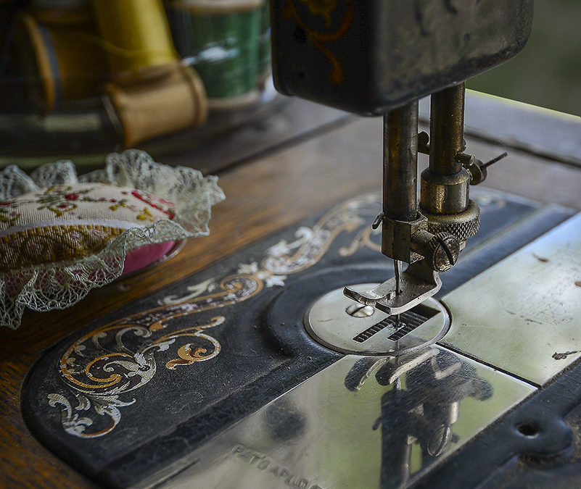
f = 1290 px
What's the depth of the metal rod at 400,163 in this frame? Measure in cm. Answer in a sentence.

The metal rod at 400,163 appears at a camera distance of 31.8 centimetres.

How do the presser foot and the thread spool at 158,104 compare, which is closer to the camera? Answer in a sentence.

Out of the presser foot and the thread spool at 158,104, closest to the camera is the presser foot.

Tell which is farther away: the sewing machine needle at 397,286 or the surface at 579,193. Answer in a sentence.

Between the sewing machine needle at 397,286 and the surface at 579,193, the one lying at greater depth is the surface at 579,193.

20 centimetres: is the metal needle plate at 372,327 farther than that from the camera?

Yes.

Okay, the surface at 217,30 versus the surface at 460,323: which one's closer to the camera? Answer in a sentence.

Of the surface at 217,30 and the surface at 460,323, the shallower in depth is the surface at 460,323.

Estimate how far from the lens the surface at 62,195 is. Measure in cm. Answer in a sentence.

The depth of the surface at 62,195 is 38.5 centimetres.

